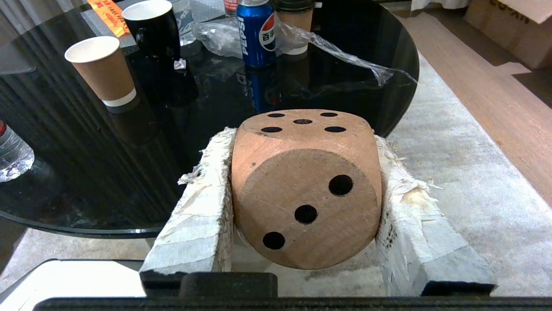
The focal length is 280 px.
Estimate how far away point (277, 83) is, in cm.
51.1
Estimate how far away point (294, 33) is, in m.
0.516
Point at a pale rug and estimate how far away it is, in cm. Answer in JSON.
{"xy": [495, 208], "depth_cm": 79.2}
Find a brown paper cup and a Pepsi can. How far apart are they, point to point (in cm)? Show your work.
Brown paper cup: pixel (95, 56), depth ≈ 42.2 cm
Pepsi can: pixel (255, 31), depth ≈ 49.0 cm
Difference in the image plane ≈ 25.1 cm
Depth difference = 49.0 - 42.2 = 6.8 cm
Distance = √(difference in the image plane² + depth difference²) = √(25.1² + 6.8²) = 26.0 cm
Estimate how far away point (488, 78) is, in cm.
120.0
